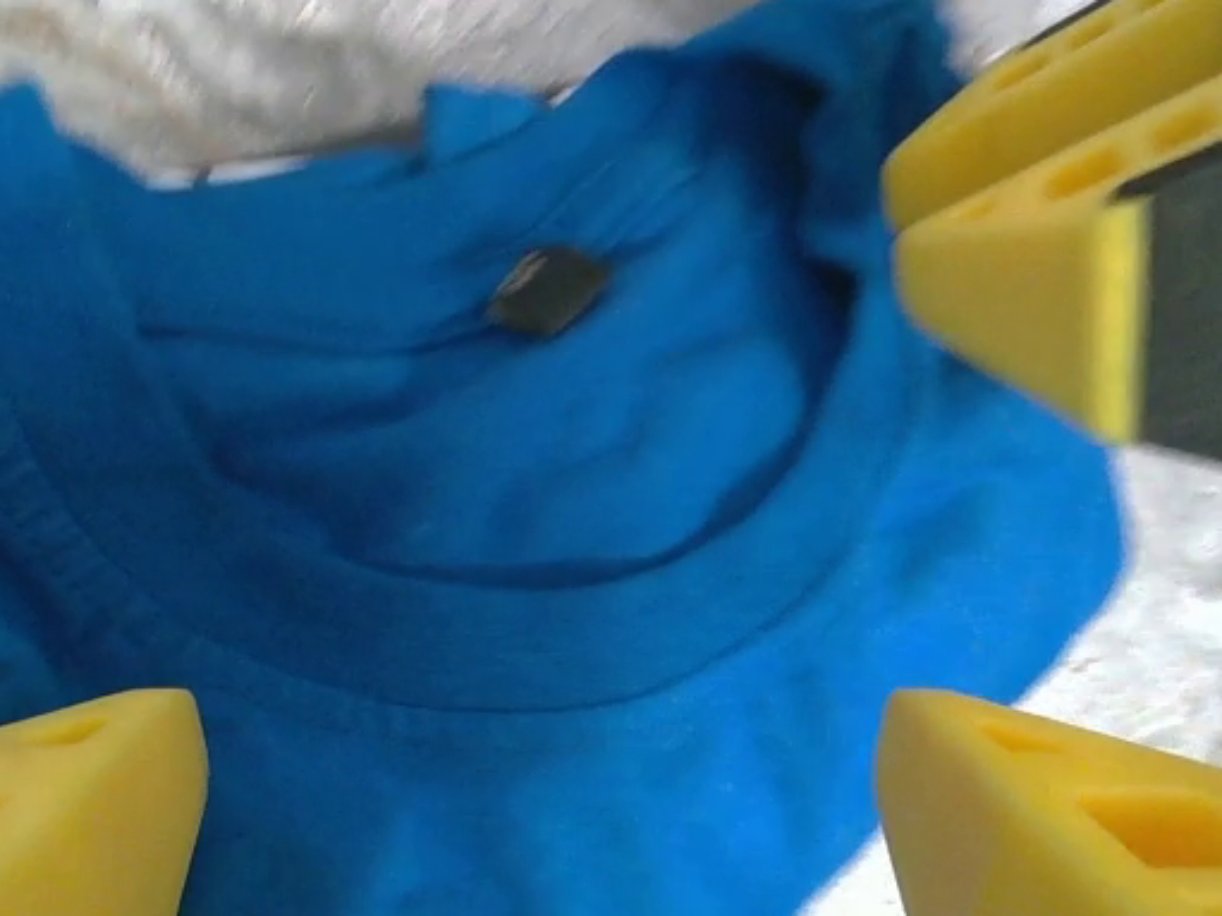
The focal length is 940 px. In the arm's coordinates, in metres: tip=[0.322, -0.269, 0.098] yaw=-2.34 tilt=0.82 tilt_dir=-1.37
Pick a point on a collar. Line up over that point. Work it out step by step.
Collar: at (539, 632)
Spot straight below the gripper: (424, 712)
Error right in the picture: about 0.016 m
Error up in the picture: about 0.010 m
Picture right, in the arm's axes = (cos(yaw), sin(yaw)) = (cos(-2.34), sin(-2.34)) = (-0.696, -0.718)
Picture up, in the arm's axes = (-sin(yaw), cos(yaw)) = (0.718, -0.696)
Move = error right * picture right + error up * picture up = 0.016 * (-0.696, -0.718) + 0.010 * (0.718, -0.696) = (-0.004, -0.018) m
New position = tip + move = (0.322, -0.269) + (-0.004, -0.018) = (0.318, -0.287) m
Length of the move = sqrt((-0.004)^2 + (-0.018)^2) = 0.018 m
Already lined up (within 0.02 m)? 0.018 < 0.02, so yes
